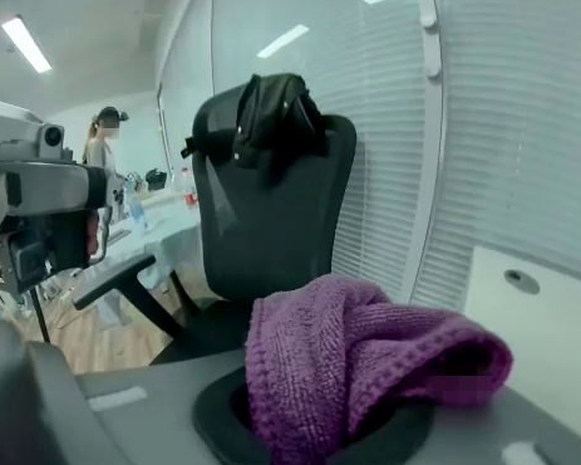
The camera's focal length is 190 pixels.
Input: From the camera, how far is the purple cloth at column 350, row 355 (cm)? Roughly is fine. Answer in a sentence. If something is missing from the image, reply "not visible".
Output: The depth is 6cm.
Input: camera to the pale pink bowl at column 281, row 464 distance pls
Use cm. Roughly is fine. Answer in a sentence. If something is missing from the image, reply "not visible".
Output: not visible
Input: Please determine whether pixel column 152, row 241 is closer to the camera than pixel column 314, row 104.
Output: no
